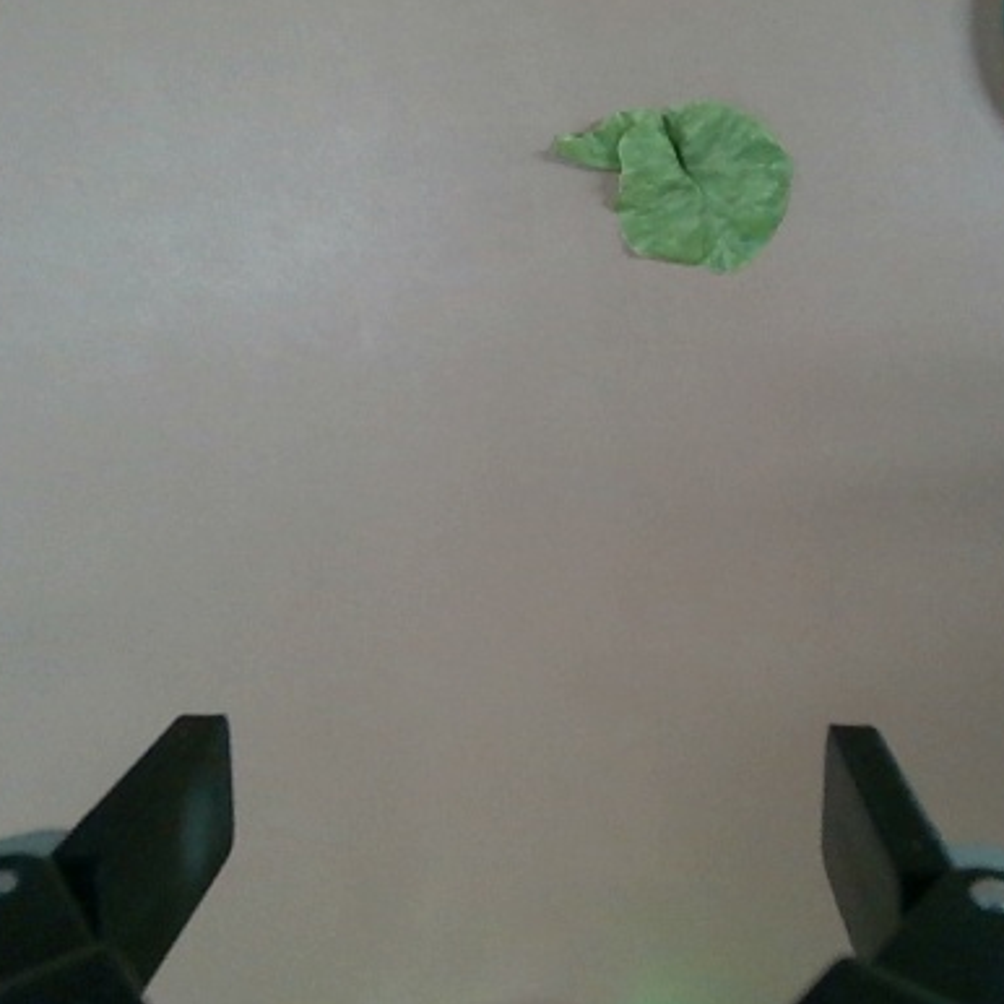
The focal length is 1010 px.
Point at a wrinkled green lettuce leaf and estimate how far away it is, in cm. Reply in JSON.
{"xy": [703, 172], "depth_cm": 63.8}
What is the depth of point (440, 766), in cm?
69.0
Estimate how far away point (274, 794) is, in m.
0.694
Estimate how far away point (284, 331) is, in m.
0.657
